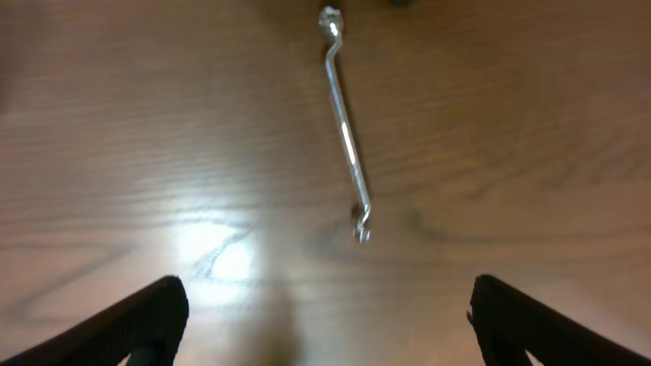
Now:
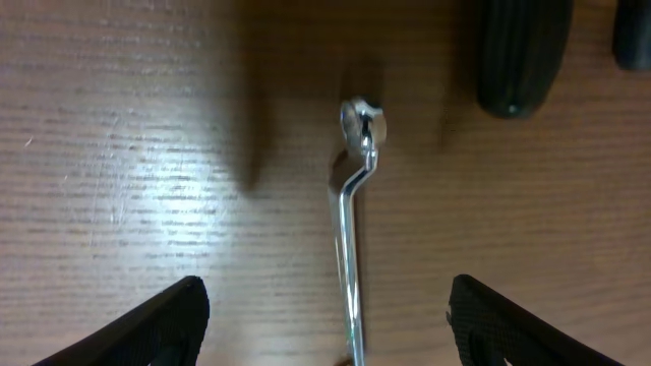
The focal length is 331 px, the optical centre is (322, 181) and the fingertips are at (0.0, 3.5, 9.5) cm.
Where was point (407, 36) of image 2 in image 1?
out of view
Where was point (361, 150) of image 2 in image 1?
[332, 34]
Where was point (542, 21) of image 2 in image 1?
out of view
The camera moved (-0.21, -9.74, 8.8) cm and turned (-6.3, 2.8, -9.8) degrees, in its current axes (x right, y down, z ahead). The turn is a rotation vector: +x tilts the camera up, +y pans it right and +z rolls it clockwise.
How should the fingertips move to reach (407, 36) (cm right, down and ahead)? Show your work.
Match in image 1: out of view, so can't triangulate
Depth ≈ 10.3 cm
Right of the camera = (x − centre x) × depth ÷ focal length = (407 − 322) × 10.3 ÷ 331 = 2.6 cm
Down from the camera = (y − centre y) × depth ÷ focal length = (36 − 181) × 10.3 ÷ 331 = -4.5 cm
From the fingertips = (right, down, depth) − fingertips = (2.6, -4.5, 10.3) − (0.0, 3.5, 9.5) = (2.6, -8.0, 0.8) cm
Between the fingers? no
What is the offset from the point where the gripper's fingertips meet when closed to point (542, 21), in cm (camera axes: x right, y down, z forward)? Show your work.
Match in image 1: out of view, so can't triangulate
Depth ≈ 8.8 cm
Right of the camera = (x − centre x) × depth ÷ focal length = (542 − 322) × 8.8 ÷ 331 = 5.8 cm
Down from the camera = (y − centre y) × depth ÷ focal length = (21 − 181) × 8.8 ÷ 331 = -4.3 cm
From the fingertips = (right, down, depth) − fingertips = (5.8, -4.3, 8.8) − (0.0, 3.5, 9.5) = (5.8, -7.8, -0.7) cm
Between the fingers? no
